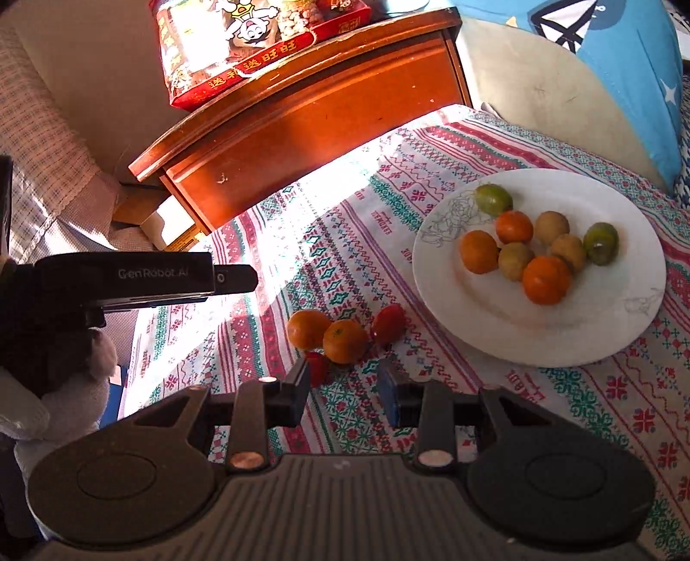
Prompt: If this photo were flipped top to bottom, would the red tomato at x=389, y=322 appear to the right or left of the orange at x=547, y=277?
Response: Left.

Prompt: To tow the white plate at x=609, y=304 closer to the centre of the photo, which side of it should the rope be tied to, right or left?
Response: Left.

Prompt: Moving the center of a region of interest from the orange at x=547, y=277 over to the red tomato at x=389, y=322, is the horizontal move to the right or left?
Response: Left.

